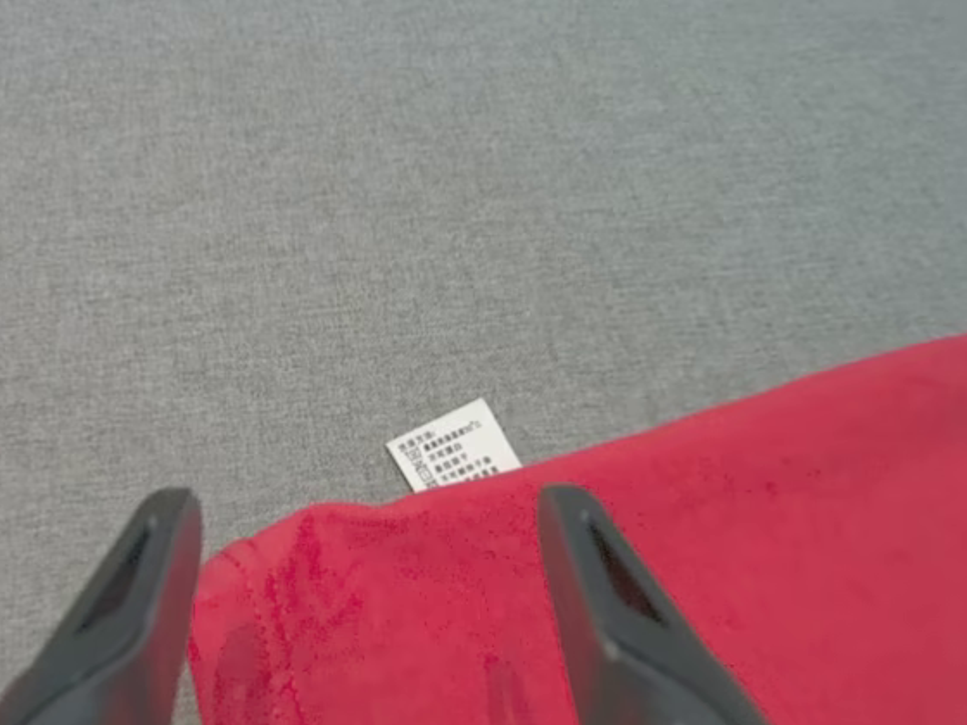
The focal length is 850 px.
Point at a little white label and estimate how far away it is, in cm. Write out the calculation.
Pixel: (456, 449)
Opposite edges: (406, 476), (502, 431)
Apparent size = sqrt((502 - 406)^2 + (476 - 431)^2) = 106 px
Actual size: about 2.5 cm
Depth = focal length * actual size / apparent size = 850 * 2.5 / 106 = 20.0 cm
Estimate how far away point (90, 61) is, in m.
0.256
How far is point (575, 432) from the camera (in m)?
0.197
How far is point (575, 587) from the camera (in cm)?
8.6
